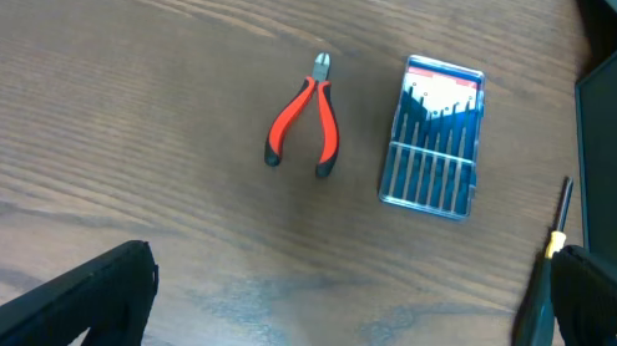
If the black-handled screwdriver seen at <539, 315> slides left in the image, does the sideways gap between it and the pliers seen at <317, 80> get smaller? yes
Reading the objects left to right like words in a sentence, does the black-handled screwdriver seen at <539, 315> come before or after the pliers seen at <317, 80>? after
Suppose you tipped the photo onto its side so its top edge faced right. Which of the pliers seen at <317, 80> or the black-handled screwdriver seen at <539, 315> would sit nearer the right edge? the pliers
Suppose the image is rotated 180 degrees. Which of the pliers seen at <317, 80> or the black-handled screwdriver seen at <539, 315> would end up nearer the top edge? the black-handled screwdriver
